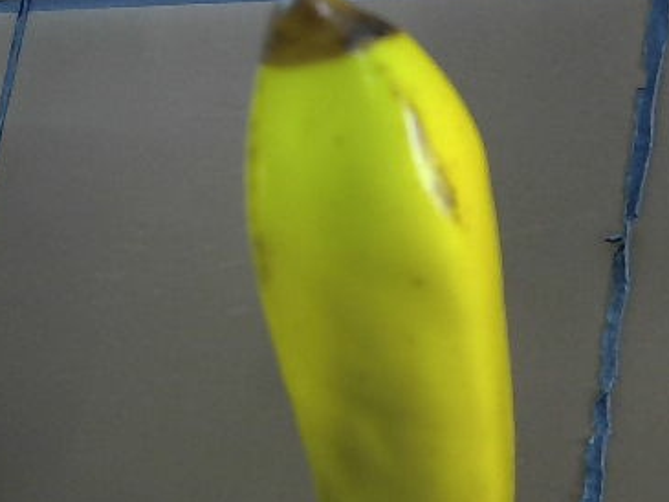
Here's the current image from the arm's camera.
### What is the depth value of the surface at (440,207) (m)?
About 0.101 m.

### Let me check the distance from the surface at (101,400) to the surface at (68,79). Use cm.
About 19.7 cm.

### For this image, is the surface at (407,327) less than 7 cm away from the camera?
No.

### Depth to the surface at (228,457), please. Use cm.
About 42.2 cm.

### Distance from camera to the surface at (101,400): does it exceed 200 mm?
Yes.

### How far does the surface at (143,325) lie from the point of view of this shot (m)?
About 0.461 m.

